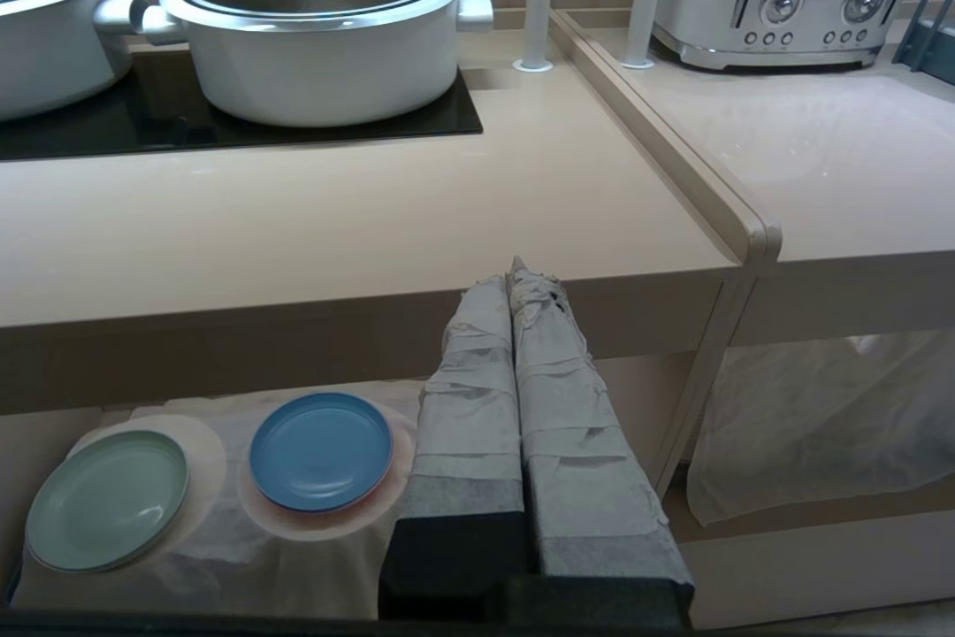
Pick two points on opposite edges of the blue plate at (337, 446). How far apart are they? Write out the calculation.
True size: about 18.7 cm
Endpoints: (252, 475), (389, 429)
Apparent size = sqrt((389 - 252)^2 + (475 - 429)^2) = 145 px
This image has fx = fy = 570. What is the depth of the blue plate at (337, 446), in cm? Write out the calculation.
Distance from the camera = focal length * true size / apparent size = 570 * 18.7 / 145 = 73.5 cm
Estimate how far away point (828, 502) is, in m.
0.808
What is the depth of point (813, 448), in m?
0.802
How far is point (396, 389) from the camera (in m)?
0.882
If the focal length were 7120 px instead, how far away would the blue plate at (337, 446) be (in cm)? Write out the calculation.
Distance from the camera = focal length * true size / apparent size = 7120 * 18.7 / 145 = 918.2 cm
